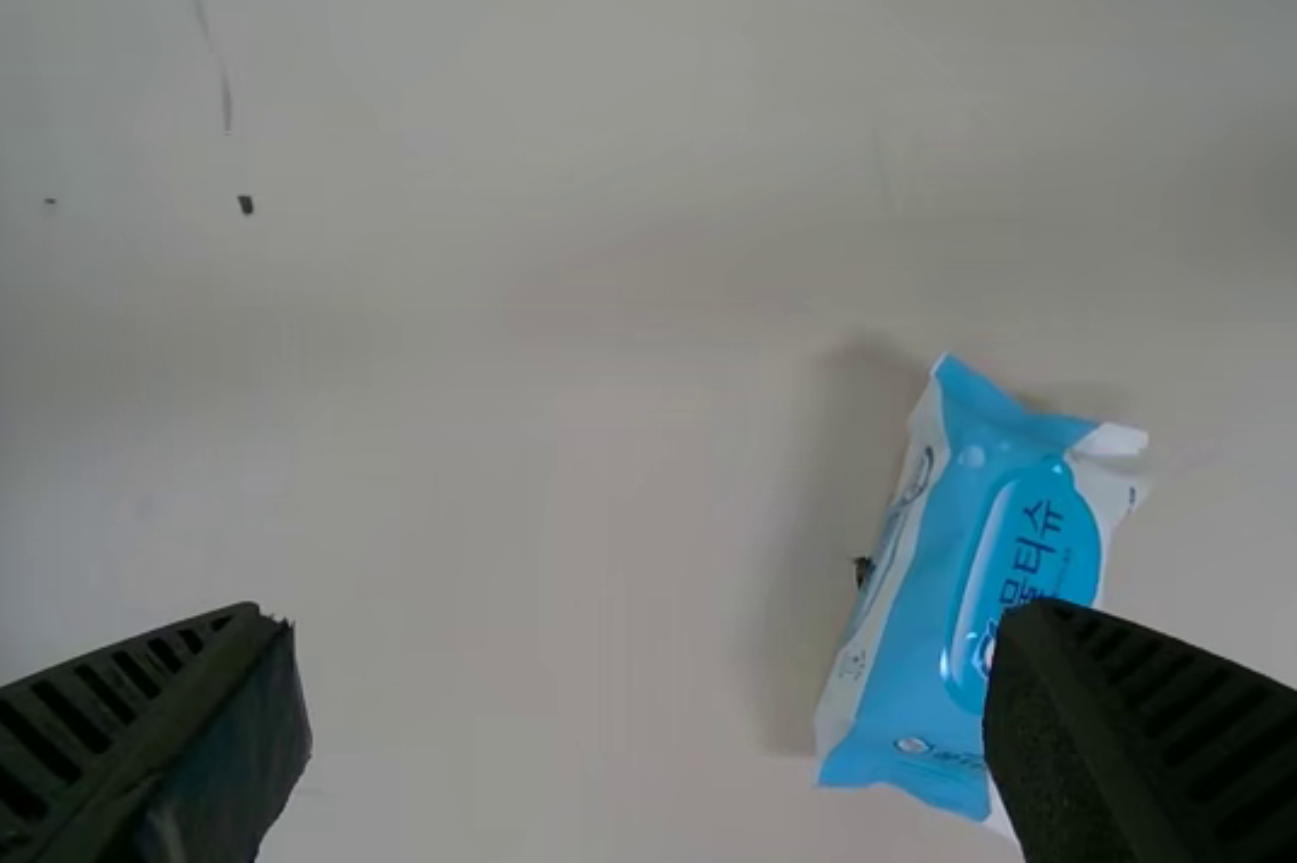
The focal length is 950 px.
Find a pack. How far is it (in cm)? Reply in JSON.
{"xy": [978, 587], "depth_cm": 28.9}
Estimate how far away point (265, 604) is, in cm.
30.2
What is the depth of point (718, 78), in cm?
35.3
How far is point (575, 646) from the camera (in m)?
0.32
